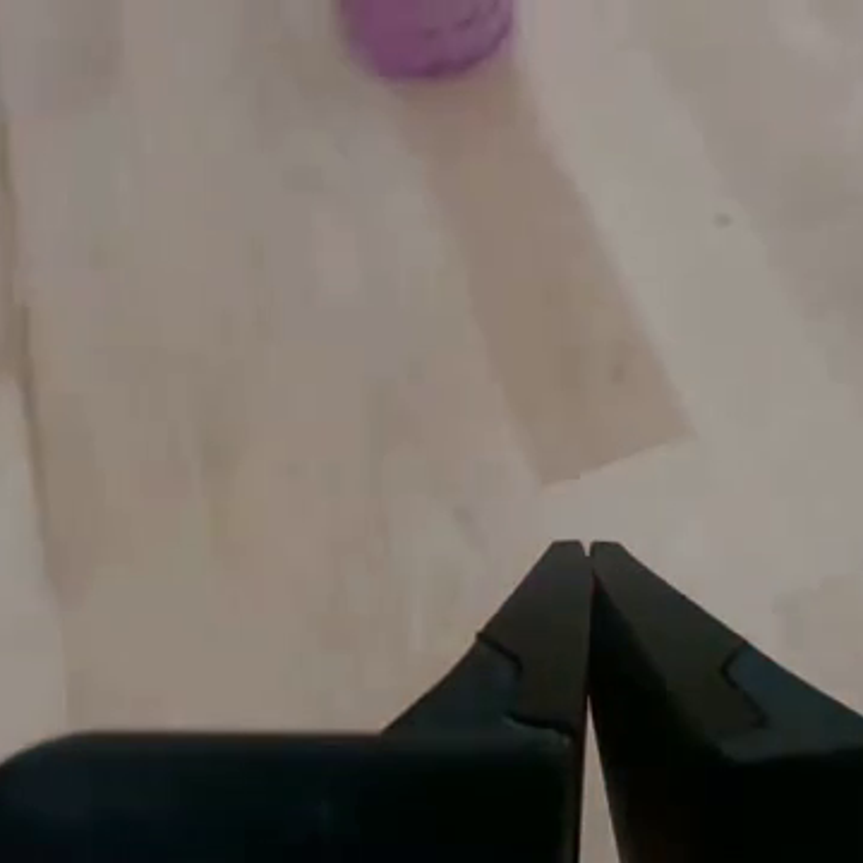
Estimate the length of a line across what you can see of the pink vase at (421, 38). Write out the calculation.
Physical size ~ 5.6 cm
Edge pixels: (353, 38), (504, 38)
Size in the image = 504 - 353 = 151 px
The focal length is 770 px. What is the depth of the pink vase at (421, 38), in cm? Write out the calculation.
Depth = focal length * physical size / size in the image = 770 * 5.6 / 151 = 28.6 cm
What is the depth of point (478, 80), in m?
0.279
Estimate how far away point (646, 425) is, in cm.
22.7
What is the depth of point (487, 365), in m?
0.236
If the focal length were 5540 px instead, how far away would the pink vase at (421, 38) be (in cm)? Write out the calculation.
Depth = focal length * physical size / size in the image = 5540 * 5.6 / 151 = 205.5 cm
